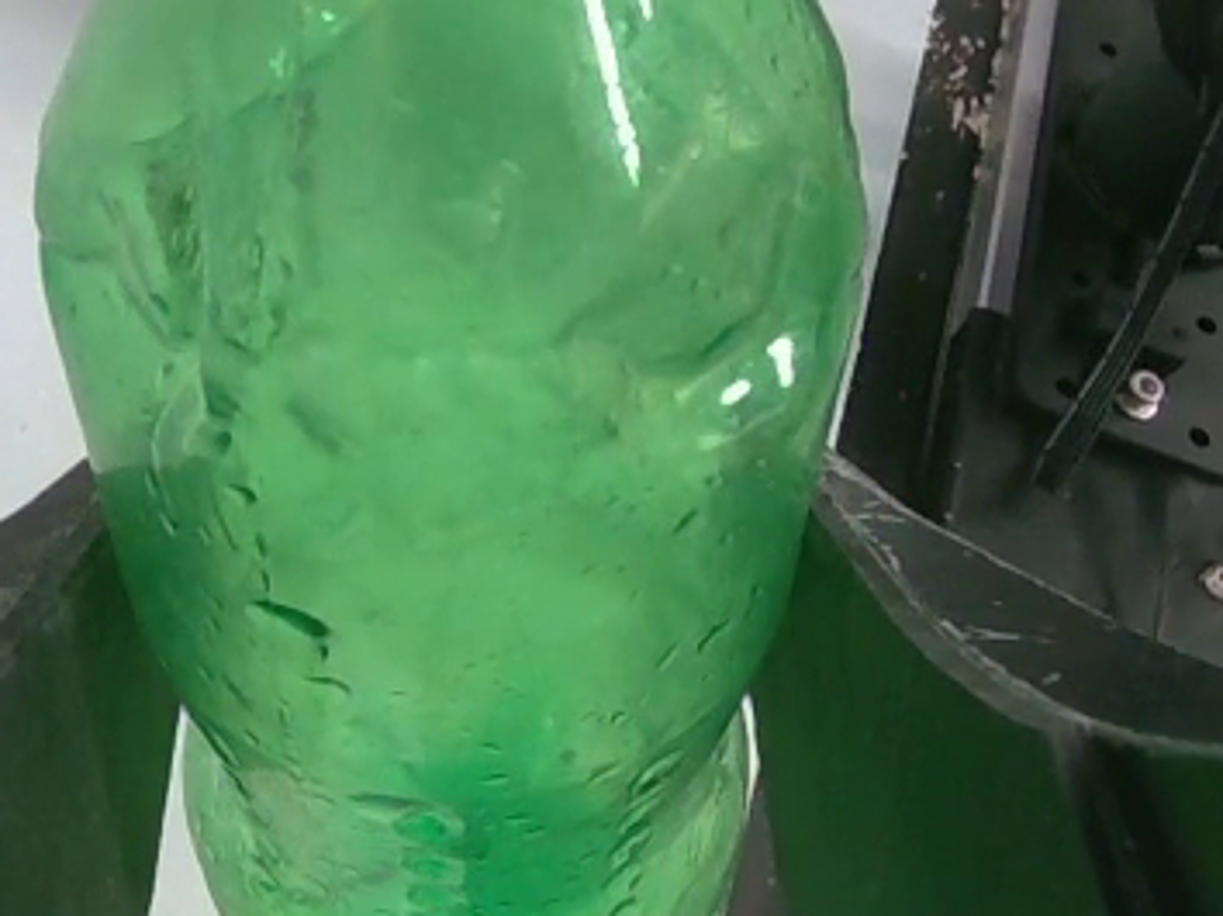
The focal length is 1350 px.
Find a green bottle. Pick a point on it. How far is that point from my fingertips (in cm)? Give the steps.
Where the fingertips would meet: at (471, 441), depth ≈ 14.9 cm
Green bottle: at (450, 174), depth ≈ 8.0 cm
Ahead = object depth - fingertip depth = 8.0 - 14.9 = -6.9 cm
Right of the fingertips ≈ 0.0 cm
Down from the fingertips ≈ -2.4 cm
Straight-line distance = √(ahead² + right² + down²) = √((-6.9)² + 0.0² + (-2.4)²) = 7.3 cm
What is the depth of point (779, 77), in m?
0.09
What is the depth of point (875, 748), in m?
0.10
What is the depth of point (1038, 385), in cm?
38.7
